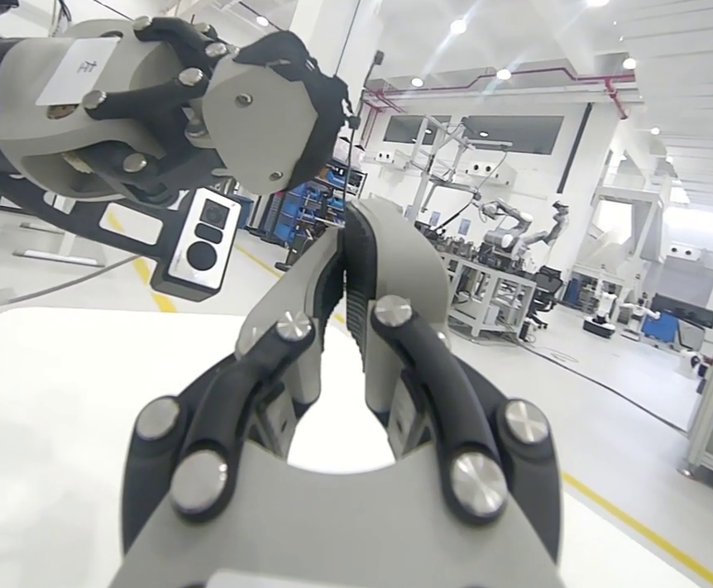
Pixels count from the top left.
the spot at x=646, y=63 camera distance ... 173.0 in
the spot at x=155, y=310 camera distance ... 87.5 in
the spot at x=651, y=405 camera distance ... 151.6 in
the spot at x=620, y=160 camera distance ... 255.8 in
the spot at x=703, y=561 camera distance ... 74.4 in
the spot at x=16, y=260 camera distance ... 84.6 in
